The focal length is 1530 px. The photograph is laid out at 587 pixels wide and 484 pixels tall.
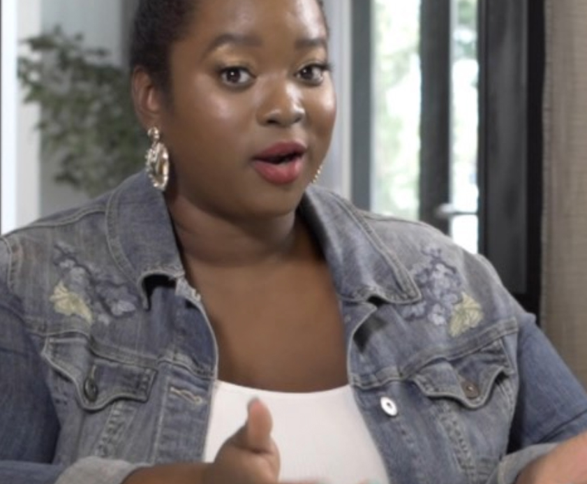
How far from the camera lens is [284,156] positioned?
5.14ft

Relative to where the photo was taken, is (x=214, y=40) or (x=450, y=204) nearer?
(x=214, y=40)

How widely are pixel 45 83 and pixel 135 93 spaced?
1.51 metres

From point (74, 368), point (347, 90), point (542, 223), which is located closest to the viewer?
point (74, 368)

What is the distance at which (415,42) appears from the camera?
304cm

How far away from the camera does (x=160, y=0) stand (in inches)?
66.8

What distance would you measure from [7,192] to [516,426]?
1.49 m

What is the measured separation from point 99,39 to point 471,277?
5.54 ft

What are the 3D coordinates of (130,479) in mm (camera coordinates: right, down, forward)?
(-136, 198, 1277)

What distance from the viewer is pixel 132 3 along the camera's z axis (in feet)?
10.5

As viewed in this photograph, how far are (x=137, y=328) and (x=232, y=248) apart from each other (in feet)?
0.64

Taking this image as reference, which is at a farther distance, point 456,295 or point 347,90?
point 347,90

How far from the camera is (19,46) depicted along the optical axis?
10.4 feet

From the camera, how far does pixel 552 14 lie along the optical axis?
8.59ft

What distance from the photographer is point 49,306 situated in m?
1.50

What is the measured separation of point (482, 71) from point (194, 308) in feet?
4.72

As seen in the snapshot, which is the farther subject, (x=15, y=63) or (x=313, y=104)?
(x=15, y=63)

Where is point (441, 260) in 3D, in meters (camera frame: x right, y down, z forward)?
(0.16, 0.02, 1.69)

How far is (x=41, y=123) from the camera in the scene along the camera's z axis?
3.21 m

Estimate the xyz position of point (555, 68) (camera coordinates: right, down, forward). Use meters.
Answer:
(0.44, -0.29, 2.60)

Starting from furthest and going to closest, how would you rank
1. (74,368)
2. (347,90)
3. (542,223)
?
1. (347,90)
2. (542,223)
3. (74,368)

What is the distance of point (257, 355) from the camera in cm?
159

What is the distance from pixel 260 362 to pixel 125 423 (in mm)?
183
